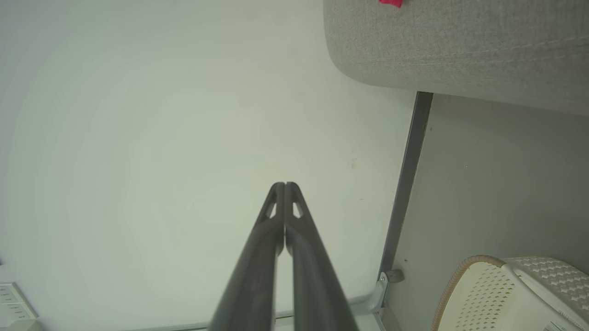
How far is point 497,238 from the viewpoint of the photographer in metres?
0.463

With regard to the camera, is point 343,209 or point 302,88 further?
point 343,209

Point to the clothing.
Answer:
[392, 0]

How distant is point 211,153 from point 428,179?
2.017 feet

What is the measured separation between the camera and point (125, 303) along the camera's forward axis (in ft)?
2.563

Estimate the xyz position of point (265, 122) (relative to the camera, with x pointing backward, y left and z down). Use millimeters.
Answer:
(-573, 77, -152)

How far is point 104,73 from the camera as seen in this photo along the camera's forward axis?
1.519 feet

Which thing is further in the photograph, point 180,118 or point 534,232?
point 180,118

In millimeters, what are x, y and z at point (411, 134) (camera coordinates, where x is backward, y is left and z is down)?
(-639, -329, -139)

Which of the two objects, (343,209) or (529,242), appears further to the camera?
(343,209)

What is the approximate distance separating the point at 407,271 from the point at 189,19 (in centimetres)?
95.4

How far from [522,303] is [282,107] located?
0.652 m

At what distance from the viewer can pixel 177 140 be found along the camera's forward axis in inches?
22.07

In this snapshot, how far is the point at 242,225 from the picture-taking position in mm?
707

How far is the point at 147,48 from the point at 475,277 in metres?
0.781

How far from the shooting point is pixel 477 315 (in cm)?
45.0

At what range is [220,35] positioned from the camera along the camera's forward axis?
472 millimetres

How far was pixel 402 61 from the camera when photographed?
0.764 ft
